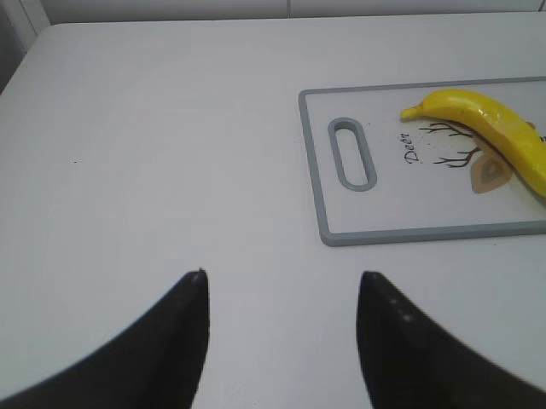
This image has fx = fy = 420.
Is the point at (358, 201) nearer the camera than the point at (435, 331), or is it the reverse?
the point at (435, 331)

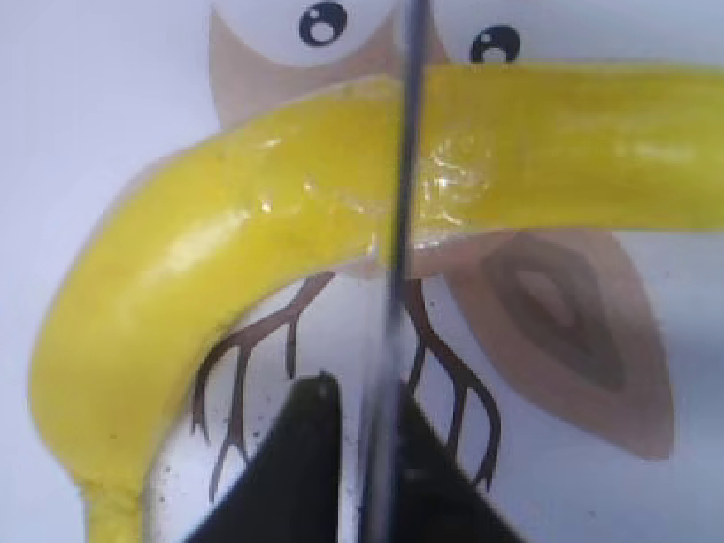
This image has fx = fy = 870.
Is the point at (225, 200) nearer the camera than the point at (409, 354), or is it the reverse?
the point at (225, 200)

